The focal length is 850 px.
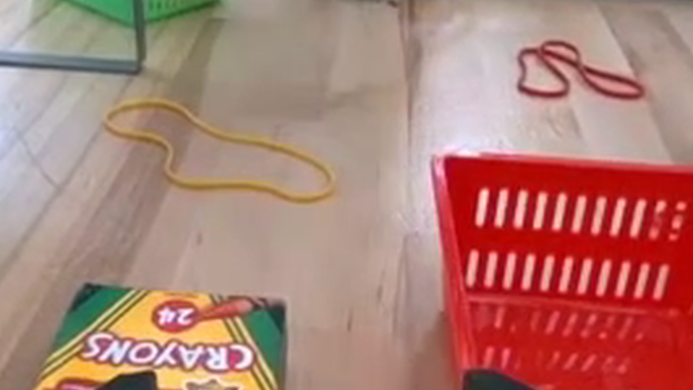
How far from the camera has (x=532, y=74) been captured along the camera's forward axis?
1.796 feet

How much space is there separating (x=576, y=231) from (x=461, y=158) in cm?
5.3

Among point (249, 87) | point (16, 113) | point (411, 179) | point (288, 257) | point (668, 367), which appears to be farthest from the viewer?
point (249, 87)

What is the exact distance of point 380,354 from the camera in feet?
1.015

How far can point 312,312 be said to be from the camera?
12.84 inches

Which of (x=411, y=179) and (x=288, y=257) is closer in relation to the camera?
(x=288, y=257)

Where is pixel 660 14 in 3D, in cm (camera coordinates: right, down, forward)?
(22.4, -12.9, 66.2)

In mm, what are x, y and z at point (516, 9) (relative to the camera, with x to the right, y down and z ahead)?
(122, -135, 657)

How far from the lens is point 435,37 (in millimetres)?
593

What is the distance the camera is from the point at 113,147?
0.432m

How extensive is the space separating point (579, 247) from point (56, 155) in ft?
0.831

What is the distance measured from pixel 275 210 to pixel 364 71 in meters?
0.174

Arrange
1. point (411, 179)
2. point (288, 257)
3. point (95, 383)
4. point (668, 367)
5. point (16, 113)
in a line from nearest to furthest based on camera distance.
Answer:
point (95, 383) < point (668, 367) < point (288, 257) < point (411, 179) < point (16, 113)

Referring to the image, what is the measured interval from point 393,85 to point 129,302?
0.915 feet

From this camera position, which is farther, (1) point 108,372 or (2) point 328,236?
(2) point 328,236

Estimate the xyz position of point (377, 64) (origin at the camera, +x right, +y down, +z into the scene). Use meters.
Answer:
(0.017, -0.081, 0.546)

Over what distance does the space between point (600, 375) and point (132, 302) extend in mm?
165

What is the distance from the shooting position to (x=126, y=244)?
0.357 m

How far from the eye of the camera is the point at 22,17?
58.8cm

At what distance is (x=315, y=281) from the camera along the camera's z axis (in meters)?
0.345

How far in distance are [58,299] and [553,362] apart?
18.7 centimetres

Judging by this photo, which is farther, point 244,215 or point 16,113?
point 16,113

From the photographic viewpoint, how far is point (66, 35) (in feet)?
1.845
